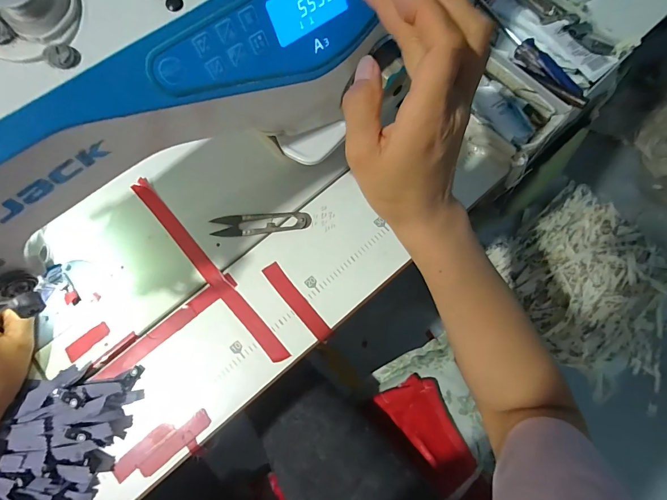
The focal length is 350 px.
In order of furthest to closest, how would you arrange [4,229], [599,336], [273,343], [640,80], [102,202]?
[640,80] → [599,336] → [102,202] → [273,343] → [4,229]

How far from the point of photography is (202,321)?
1.727 feet

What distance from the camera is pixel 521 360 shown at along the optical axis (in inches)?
11.30

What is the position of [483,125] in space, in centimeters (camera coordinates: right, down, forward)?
(15.7, -13.0, 36.2)

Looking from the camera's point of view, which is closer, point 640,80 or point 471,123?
point 471,123

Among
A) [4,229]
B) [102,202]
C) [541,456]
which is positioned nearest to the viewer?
[4,229]

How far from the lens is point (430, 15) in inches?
6.73

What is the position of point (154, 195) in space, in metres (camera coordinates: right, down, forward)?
(-0.203, -0.062, 0.395)

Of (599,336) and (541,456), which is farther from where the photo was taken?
(599,336)

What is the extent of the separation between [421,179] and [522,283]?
551 millimetres

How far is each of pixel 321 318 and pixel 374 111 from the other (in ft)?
0.699

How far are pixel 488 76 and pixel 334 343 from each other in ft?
2.693

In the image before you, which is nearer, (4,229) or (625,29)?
(4,229)

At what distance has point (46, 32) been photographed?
0.169m

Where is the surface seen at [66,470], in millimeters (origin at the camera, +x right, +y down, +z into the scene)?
(-246, 203, 320)

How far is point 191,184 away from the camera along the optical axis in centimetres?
39.8

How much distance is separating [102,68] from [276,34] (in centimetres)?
9.6

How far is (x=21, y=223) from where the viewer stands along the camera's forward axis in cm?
21.5

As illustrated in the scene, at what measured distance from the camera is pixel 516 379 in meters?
0.290

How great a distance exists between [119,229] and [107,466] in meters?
0.234

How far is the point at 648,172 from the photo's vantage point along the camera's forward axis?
1225 mm

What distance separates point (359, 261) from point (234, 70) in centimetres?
21.7

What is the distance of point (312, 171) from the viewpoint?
39.5 centimetres
